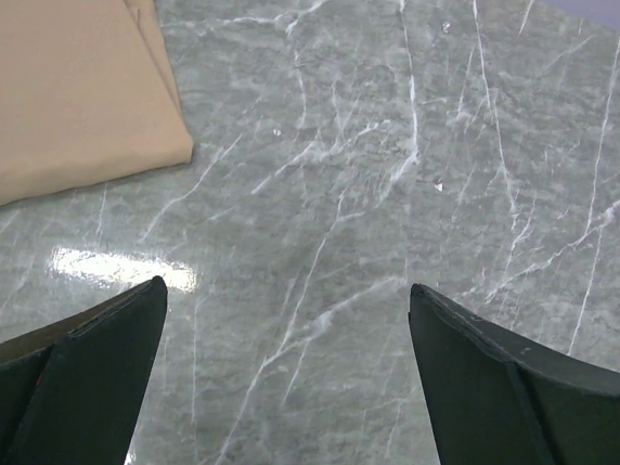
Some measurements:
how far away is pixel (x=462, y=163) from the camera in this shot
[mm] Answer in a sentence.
I'd say 461 millimetres.
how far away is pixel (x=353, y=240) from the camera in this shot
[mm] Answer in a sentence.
I'd say 403 millimetres.
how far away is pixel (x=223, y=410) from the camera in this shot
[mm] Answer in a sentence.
I'd say 337 millimetres.
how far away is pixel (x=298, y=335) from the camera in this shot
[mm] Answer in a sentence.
I'd say 368 millimetres.
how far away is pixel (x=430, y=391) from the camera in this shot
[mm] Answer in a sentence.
I'd say 124 millimetres.
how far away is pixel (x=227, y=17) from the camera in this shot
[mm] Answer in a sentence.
I'd say 416 millimetres.
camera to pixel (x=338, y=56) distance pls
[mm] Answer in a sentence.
Pixel (x=338, y=56) sits about 444 millimetres away.
